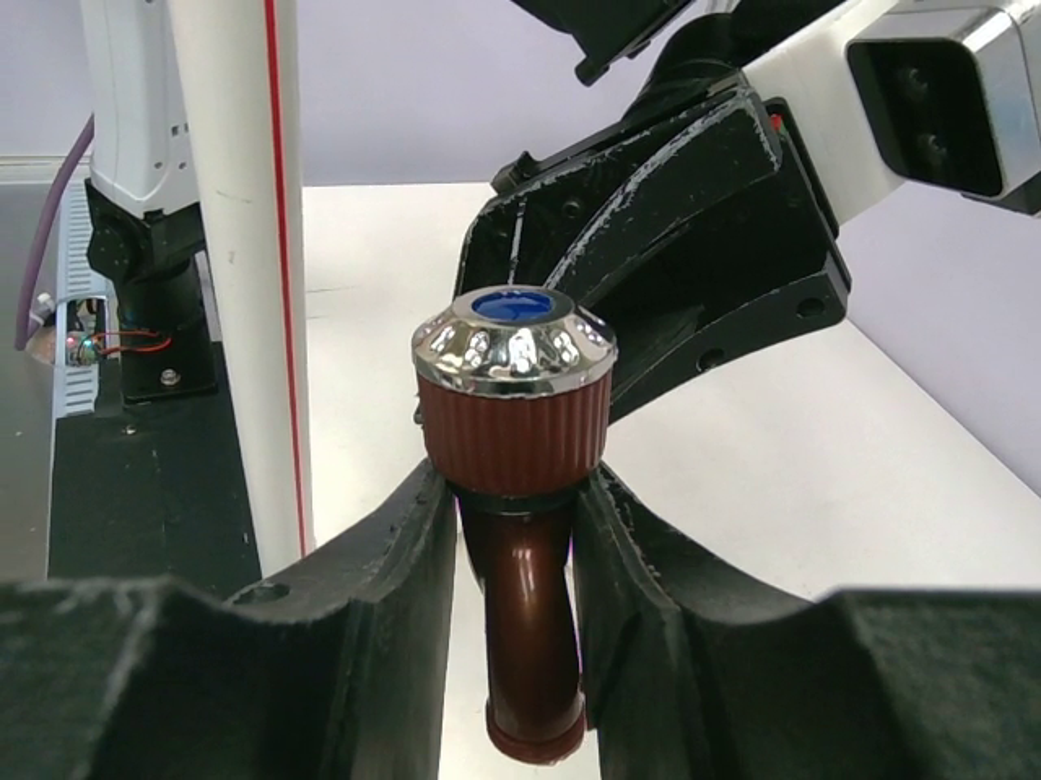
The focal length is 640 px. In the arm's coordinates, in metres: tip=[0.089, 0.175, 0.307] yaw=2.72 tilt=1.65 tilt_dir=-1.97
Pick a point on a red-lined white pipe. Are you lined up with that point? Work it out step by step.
Red-lined white pipe: at (236, 44)
Going straight down, the gripper lands at: (516, 473)
Gap right in the picture ≈ -0.071 m
Gap up in the picture ≈ 0.047 m
Picture right, in the arm's axes = (cos(yaw), sin(yaw)) = (cos(2.72), sin(2.72)) = (-0.912, 0.409)
Picture up, in the arm's axes = (-sin(yaw), cos(yaw)) = (-0.409, -0.912)
Move = gap right × picture right + gap up × picture up = -0.071 × (-0.912, 0.409) + 0.047 × (-0.409, -0.912) = (0.046, -0.072) m
Goal = tip + move = (0.089, 0.175) + (0.046, -0.072) = (0.135, 0.103) m
Length of the move = √(0.046² + (-0.072)²) = 0.085 m
Lined up (within 0.02 m)? 0.085 ≥ 0.02, so no
